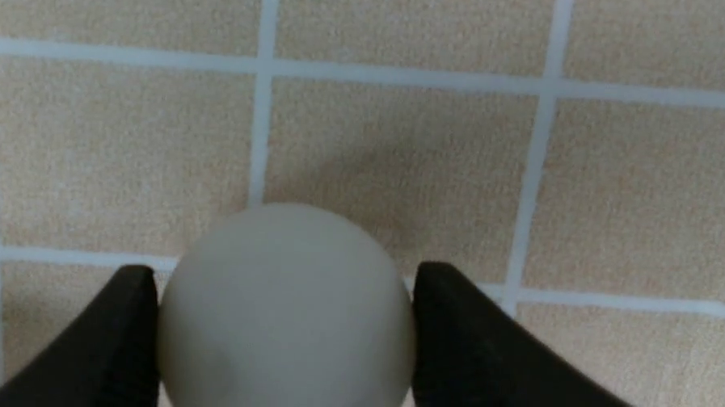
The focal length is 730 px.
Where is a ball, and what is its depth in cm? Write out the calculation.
Location: (287, 327)
Endpoints: (161, 305), (410, 305)
Span in pixels = 410 - 161 = 249 px
Physical span ≈ 3.6 cm
Distance from the camera = focal length · physical span / span in pixels = 730 · 3.6 / 249 = 10.6 cm
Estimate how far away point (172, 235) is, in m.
0.134
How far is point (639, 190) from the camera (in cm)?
12.9
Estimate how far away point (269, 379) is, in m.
0.094
